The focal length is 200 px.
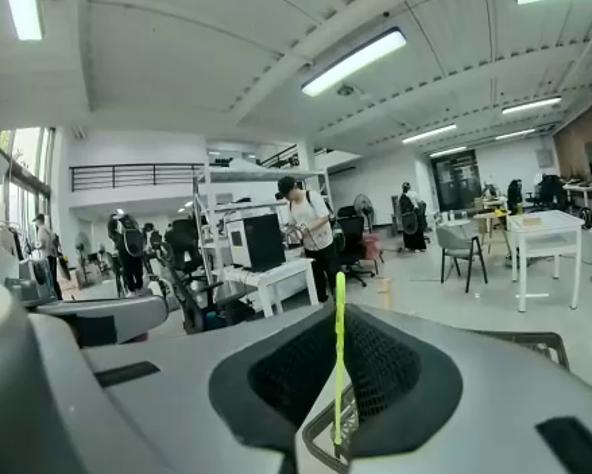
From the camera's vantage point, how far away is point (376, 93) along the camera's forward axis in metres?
2.437

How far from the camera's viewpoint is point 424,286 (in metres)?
2.218

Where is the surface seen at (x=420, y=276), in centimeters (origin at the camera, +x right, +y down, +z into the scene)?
(170.4, 61.2, 251.3)

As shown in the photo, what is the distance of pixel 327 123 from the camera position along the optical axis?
3.446 metres

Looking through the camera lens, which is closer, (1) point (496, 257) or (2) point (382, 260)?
(1) point (496, 257)

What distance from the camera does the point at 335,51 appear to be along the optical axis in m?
1.603

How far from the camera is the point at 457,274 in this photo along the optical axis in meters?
2.187

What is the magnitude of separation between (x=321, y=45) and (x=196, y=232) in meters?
3.208

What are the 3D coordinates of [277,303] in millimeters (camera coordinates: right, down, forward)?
(-248, 831, 2570)

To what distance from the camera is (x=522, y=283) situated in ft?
3.374

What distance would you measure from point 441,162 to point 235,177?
4721 mm

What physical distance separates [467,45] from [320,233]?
2854 millimetres

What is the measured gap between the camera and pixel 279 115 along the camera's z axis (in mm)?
3007

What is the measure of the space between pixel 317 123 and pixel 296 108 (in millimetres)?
731

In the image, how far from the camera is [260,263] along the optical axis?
1.752m

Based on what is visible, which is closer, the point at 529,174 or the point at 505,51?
the point at 505,51

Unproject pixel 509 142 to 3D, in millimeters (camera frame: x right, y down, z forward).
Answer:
(5093, -2214, 2881)

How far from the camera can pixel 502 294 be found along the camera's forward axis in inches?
55.10

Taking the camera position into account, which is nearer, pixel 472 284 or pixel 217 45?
pixel 217 45

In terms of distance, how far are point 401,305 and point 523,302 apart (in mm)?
1222

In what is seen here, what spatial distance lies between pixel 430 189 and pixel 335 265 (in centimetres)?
380.6

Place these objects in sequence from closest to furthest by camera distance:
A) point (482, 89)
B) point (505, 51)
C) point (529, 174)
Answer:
point (505, 51), point (482, 89), point (529, 174)

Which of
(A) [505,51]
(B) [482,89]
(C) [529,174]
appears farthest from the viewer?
(C) [529,174]
